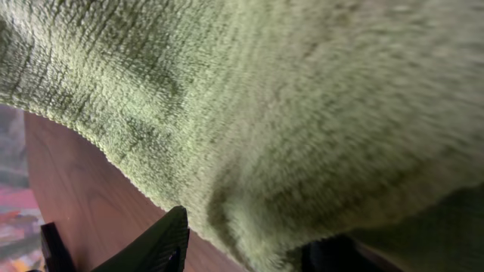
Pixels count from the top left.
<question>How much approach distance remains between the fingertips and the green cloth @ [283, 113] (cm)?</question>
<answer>The green cloth @ [283, 113] is 0.7 cm ahead.</answer>
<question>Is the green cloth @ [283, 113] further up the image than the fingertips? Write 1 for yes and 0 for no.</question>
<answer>1.</answer>
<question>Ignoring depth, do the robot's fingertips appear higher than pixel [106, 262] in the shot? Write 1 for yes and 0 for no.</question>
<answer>1.</answer>
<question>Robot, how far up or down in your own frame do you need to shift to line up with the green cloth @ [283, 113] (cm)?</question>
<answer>4.3 cm up in the wrist view.</answer>
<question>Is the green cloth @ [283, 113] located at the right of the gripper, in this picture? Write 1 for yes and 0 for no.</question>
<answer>1</answer>
